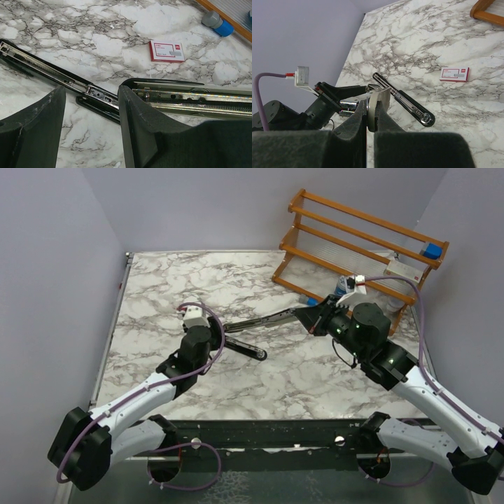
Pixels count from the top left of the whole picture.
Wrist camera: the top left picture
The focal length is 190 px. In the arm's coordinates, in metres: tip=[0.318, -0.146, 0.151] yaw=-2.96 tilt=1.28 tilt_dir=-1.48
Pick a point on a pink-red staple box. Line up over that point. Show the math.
Pink-red staple box: at (166, 50)
Spot straight below the gripper: (67, 114)
Gap right in the image ≈ 0.175 m
Gap up in the image ≈ 0.120 m
Image right, in the arm's axes = (cos(yaw), sin(yaw)) = (cos(-2.96), sin(-2.96)) = (-0.984, -0.181)
Image up, in the arm's axes = (-sin(yaw), cos(yaw)) = (0.181, -0.984)
Move = gap right * image right + gap up * image up = 0.175 * (-0.984, -0.181) + 0.120 * (0.181, -0.984) = (-0.150, -0.150) m
Goal = tip + move = (0.318, -0.146) + (-0.150, -0.150) = (0.168, -0.296) m
Length of the move = sqrt((-0.150)^2 + (-0.150)^2) = 0.212 m
Already lined up (within 0.02 m)? 0.212 >= 0.02, so no
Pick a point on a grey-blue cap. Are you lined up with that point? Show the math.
Grey-blue cap: at (217, 23)
Spot straight below the gripper: (67, 114)
Gap right in the image ≈ 0.307 m
Gap up in the image ≈ 0.200 m
Image right, in the arm's axes = (cos(yaw), sin(yaw)) = (cos(-2.96), sin(-2.96)) = (-0.984, -0.181)
Image up, in the arm's axes = (-sin(yaw), cos(yaw)) = (0.181, -0.984)
Move = gap right * image right + gap up * image up = 0.307 * (-0.984, -0.181) + 0.200 * (0.181, -0.984) = (-0.266, -0.252) m
Goal = tip + move = (0.318, -0.146) + (-0.266, -0.252) = (0.052, -0.398) m
Length of the move = sqrt((-0.266)^2 + (-0.252)^2) = 0.366 m
Lined up (within 0.02 m)? 0.366 >= 0.02, so no
